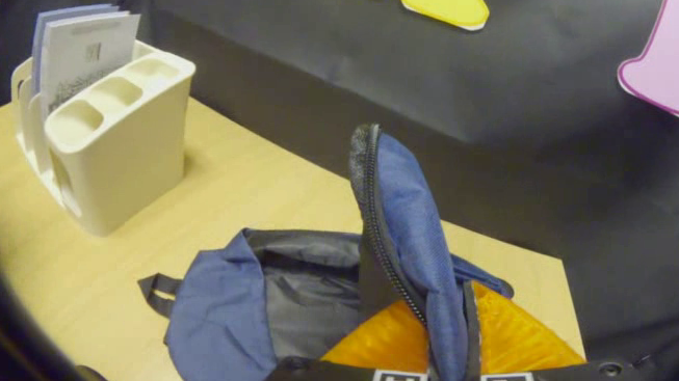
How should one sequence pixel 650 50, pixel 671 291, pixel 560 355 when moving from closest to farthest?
pixel 560 355
pixel 650 50
pixel 671 291

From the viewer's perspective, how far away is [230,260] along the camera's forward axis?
0.375 m

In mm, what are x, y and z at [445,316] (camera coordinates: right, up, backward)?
(33, -50, -108)

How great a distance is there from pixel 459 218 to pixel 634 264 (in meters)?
0.341

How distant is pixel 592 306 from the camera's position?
0.488m

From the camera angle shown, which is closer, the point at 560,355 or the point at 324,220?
the point at 560,355

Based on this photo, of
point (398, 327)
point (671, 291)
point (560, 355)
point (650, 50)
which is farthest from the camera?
point (671, 291)

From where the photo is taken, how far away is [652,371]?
397mm

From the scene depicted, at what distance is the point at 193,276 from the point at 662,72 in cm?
65.8

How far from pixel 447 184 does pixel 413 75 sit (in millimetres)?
210

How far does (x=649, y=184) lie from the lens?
0.361m

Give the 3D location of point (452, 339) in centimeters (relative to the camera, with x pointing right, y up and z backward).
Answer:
(3.2, -5.5, -9.6)

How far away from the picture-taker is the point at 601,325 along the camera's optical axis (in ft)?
1.584

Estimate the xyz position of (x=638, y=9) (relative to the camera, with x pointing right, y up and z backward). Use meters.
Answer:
(0.389, 0.288, -0.270)

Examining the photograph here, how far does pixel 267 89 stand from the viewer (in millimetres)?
642

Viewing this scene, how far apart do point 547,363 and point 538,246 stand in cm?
54.7

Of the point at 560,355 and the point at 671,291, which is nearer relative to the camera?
the point at 560,355

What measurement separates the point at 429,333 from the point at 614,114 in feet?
1.512

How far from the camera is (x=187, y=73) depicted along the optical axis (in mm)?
420

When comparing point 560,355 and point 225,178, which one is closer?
point 560,355

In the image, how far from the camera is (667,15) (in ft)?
0.795

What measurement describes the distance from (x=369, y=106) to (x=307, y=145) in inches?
6.64

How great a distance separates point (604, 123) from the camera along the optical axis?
0.364 meters
